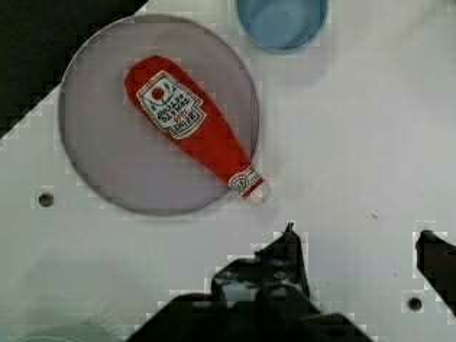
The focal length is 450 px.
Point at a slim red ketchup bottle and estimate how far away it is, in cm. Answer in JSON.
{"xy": [193, 131], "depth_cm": 50.9}
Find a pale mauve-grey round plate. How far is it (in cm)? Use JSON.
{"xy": [97, 152], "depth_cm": 52.4}
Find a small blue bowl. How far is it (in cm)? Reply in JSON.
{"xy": [281, 22], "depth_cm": 54.6}
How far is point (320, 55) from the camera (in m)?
0.556
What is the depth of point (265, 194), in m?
0.553
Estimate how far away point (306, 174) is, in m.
0.558
